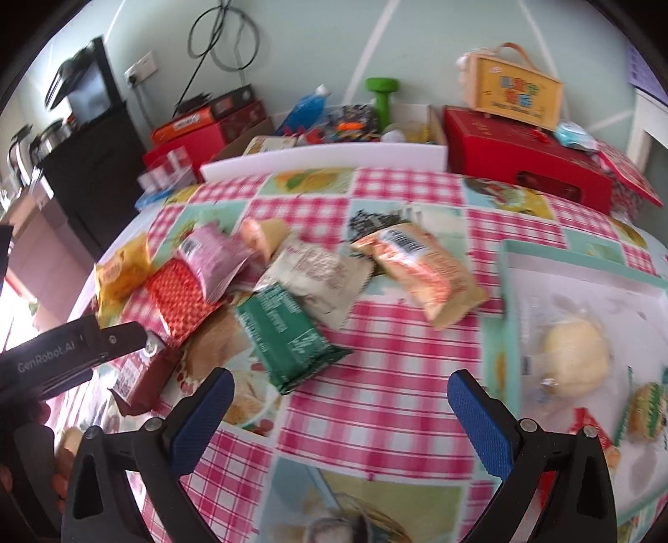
- sensor-to-spot at (x=174, y=227) distance: 29.8cm
- the white board at pixel (x=325, y=157) depth value: 32.6cm
- depth diff the white packet at pixel (x=321, y=280) - the green packet at pixel (x=288, y=333): 3.4cm
- camera range to the pale tray at pixel (x=514, y=267): 19.1cm
- 3D dist the white board at pixel (x=325, y=157) to the green packet at pixel (x=288, y=333): 27.4cm
- the orange packet at pixel (x=426, y=270) depth (from camera): 16.1cm
- range to the green dumbbell at pixel (x=382, y=95): 42.8cm
- the spot at (x=155, y=337) distance to camera: 17.6cm
